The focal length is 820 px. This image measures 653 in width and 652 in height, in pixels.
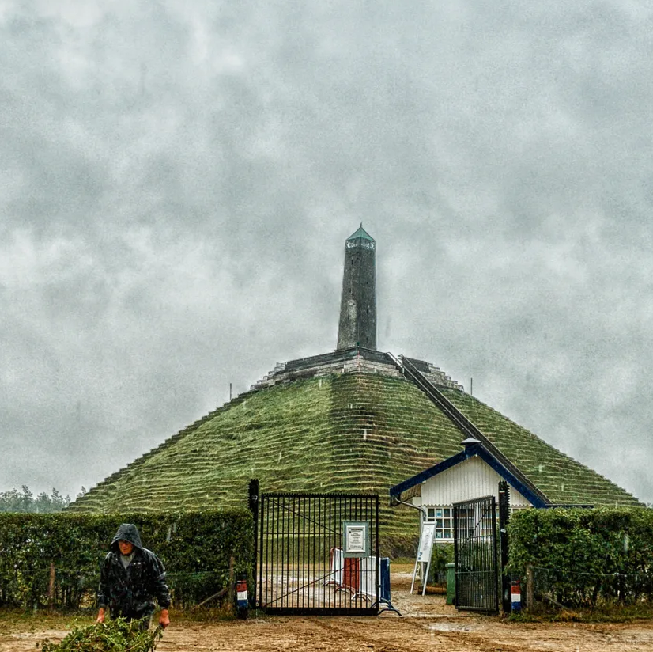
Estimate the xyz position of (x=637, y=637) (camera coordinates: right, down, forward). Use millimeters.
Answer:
(5084, 5102, 13137)

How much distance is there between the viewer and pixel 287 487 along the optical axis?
154 ft

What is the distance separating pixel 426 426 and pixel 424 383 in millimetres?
10806

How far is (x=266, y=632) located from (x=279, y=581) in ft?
27.7

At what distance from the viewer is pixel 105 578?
8096 mm

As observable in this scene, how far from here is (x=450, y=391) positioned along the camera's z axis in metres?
68.8

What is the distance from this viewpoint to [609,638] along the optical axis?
43.0ft

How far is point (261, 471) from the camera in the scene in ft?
169

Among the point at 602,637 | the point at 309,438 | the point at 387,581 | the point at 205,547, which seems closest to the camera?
the point at 602,637

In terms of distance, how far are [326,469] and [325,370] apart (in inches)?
852

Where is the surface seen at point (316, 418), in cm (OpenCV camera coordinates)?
(-69, 656, 5745)

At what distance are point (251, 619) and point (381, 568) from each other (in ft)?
17.7

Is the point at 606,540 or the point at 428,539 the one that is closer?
the point at 606,540

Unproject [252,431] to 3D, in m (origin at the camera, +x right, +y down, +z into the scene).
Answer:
(-5.49, 7.95, 60.92)

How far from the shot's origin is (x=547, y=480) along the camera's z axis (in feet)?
172

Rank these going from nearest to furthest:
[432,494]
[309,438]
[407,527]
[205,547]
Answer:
[205,547], [432,494], [407,527], [309,438]

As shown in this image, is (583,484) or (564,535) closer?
(564,535)

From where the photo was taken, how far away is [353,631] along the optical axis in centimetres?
1422

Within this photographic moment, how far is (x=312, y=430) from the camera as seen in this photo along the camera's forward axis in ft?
181

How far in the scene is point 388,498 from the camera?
43902mm

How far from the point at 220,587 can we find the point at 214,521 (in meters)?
1.28

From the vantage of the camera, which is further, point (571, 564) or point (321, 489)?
point (321, 489)

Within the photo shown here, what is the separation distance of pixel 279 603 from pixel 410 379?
5023 cm
